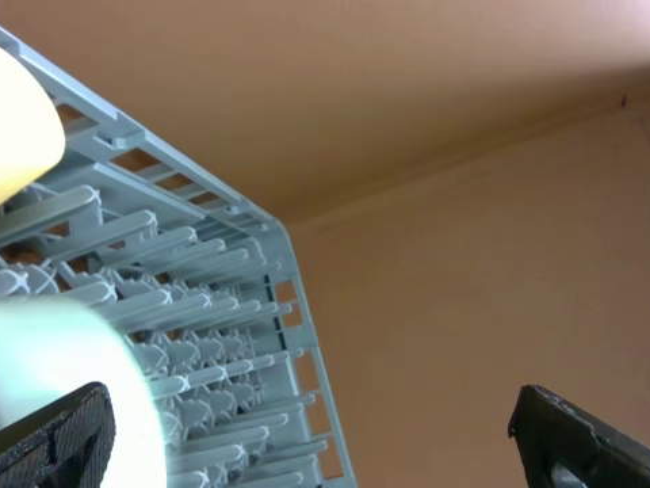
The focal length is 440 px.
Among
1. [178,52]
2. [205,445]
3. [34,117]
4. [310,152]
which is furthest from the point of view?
[310,152]

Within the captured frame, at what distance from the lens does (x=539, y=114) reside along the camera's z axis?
64.9 cm

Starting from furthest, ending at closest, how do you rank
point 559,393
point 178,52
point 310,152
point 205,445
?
point 559,393, point 310,152, point 205,445, point 178,52

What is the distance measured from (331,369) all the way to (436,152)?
0.368m

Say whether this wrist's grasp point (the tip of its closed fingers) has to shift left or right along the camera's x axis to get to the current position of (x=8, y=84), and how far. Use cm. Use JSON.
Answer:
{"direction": "left", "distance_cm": 12.4}

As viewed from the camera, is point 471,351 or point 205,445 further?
point 471,351

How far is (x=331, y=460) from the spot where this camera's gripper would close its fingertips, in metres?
0.486

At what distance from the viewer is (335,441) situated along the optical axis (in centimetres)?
53.1

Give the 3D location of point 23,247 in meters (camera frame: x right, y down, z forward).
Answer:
(-0.187, 0.002, 0.266)

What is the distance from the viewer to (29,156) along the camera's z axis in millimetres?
175

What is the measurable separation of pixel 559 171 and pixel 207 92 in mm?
562

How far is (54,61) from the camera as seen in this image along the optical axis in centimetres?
30.1

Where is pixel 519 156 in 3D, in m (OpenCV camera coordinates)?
(0.310, -0.140, 0.707)

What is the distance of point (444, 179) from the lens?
0.717 metres

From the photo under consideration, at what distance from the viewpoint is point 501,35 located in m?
0.434

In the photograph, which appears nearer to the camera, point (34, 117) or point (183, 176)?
point (34, 117)

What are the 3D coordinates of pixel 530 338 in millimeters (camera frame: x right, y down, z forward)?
(302, 139, 653)

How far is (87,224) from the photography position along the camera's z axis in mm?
291

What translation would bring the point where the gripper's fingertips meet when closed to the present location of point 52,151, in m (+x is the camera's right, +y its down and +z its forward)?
(-0.115, -0.075, 0.090)

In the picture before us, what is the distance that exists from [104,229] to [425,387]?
0.529 metres

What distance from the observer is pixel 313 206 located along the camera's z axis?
69.7 cm

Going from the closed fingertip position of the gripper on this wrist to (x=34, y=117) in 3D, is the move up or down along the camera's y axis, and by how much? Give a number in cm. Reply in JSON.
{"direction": "up", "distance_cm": 8.7}

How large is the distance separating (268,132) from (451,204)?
358 mm

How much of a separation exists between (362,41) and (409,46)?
0.053m

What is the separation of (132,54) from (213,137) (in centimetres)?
13.8

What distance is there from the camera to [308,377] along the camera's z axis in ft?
1.802
